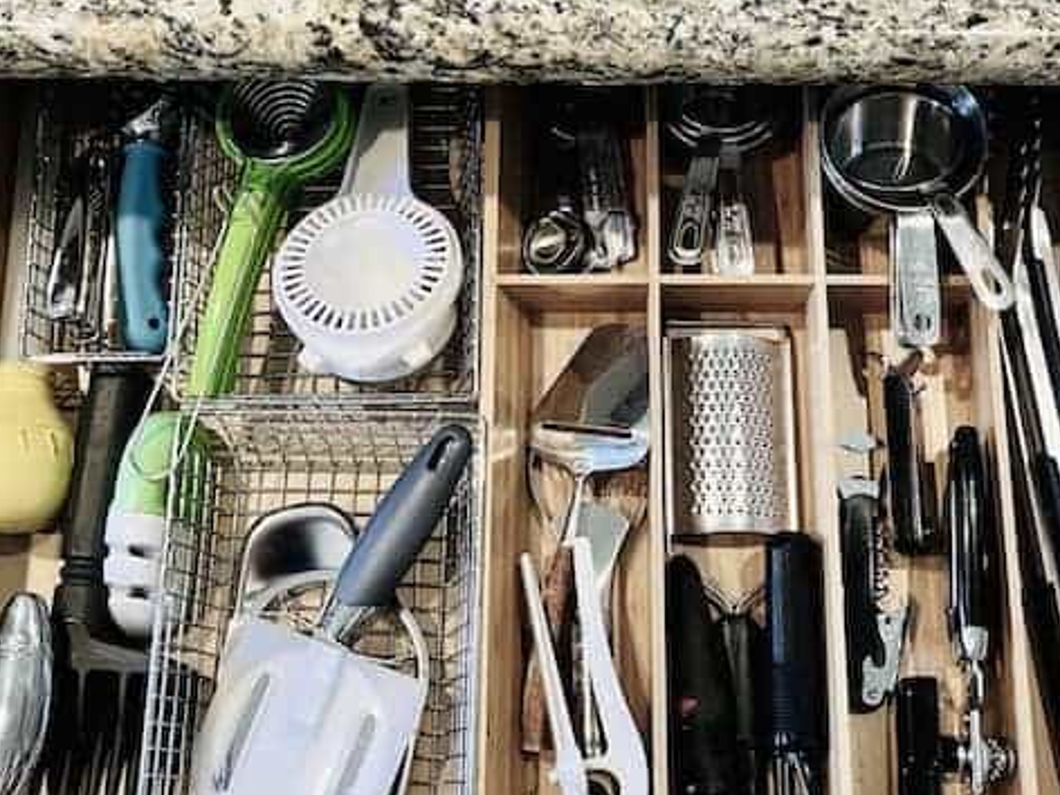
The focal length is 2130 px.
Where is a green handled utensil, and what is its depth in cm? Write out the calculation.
Location: (261, 200)
Edge pixels: (198, 396), (302, 79)
Size in the image = √((302 − 198)² + (396 − 79)²) = 334 px
Physical size ≈ 15.3 cm
Distance from the camera = focal length × physical size ÷ size in the image = 2130 × 15.3 ÷ 334 = 97.6 cm
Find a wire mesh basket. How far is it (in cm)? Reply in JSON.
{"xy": [200, 625], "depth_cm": 97.4}
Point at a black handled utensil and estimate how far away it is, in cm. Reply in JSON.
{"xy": [93, 634], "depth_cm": 94.5}
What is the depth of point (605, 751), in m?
0.938
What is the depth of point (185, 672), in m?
0.948
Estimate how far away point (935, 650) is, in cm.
98.2
